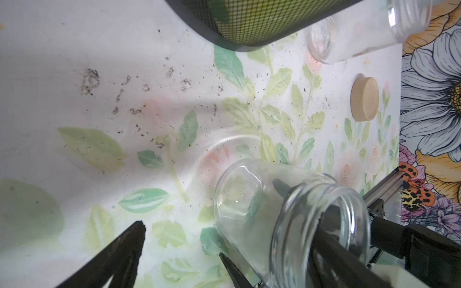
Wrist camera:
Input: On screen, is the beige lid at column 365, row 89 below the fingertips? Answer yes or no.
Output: No.
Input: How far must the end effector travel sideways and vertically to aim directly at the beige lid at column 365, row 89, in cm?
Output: 26.9 centimetres right; 2.8 centimetres up.
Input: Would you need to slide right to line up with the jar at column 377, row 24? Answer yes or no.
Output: Yes.
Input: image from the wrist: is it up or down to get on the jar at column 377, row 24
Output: Up.
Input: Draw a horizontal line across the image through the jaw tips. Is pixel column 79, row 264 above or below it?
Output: Below.
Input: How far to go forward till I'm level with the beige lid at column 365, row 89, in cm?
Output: 25.4 centimetres.
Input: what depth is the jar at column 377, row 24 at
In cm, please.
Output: 17.8 centimetres.
